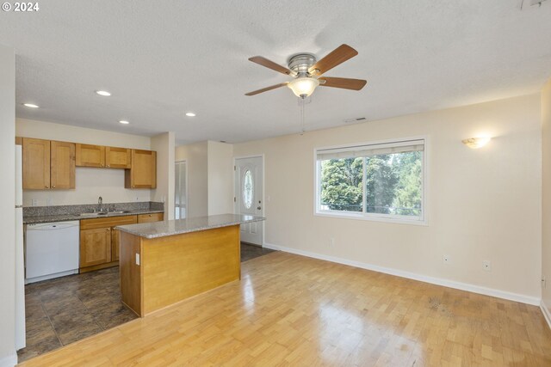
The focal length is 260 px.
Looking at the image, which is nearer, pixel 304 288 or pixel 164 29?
pixel 164 29

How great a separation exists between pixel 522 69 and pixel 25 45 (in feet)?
13.4

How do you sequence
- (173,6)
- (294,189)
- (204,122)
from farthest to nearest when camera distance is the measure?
(294,189) > (204,122) > (173,6)

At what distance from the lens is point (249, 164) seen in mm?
6027

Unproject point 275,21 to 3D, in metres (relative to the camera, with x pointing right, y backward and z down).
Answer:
(0.00, -1.62, -1.03)

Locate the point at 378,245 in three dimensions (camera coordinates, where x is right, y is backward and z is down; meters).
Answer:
(1.65, -4.10, 0.99)

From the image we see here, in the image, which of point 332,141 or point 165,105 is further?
point 332,141

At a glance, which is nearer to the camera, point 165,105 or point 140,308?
point 140,308

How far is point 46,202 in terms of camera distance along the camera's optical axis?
13.9 feet

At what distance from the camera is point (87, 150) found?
4.44 m

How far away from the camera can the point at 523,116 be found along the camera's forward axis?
3002 millimetres

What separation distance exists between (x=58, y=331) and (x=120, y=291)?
2.19 ft

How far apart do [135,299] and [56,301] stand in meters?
1.14

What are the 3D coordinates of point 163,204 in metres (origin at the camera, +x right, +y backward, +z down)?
(-2.24, -5.11, 0.43)

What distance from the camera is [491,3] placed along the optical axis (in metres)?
1.47

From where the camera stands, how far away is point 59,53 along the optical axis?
202 cm

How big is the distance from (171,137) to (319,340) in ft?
14.0

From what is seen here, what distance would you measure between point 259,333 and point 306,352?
1.61ft

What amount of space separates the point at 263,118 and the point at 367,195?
85.1 inches

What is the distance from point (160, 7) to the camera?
4.91ft

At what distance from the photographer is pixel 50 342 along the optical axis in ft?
7.37

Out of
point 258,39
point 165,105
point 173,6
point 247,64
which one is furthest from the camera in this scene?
point 165,105

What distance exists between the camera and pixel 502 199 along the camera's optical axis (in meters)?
3.12
